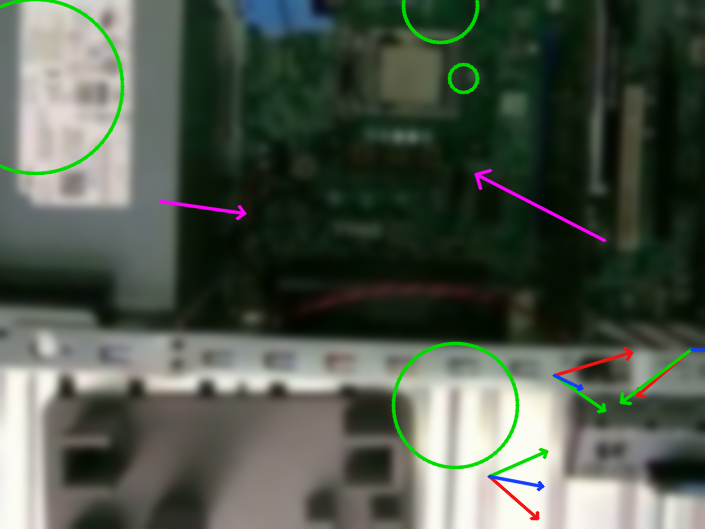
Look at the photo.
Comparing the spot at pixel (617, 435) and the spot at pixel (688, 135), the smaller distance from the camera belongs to the spot at pixel (617, 435).
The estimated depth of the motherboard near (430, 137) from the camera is 45.5 cm.
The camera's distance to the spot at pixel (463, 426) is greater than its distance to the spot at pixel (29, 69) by 18.1 cm.
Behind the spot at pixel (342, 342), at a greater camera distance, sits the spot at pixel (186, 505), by 17.8 cm.
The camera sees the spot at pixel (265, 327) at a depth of 33.6 cm.
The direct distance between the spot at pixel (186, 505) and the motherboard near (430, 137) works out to 24.3 cm.
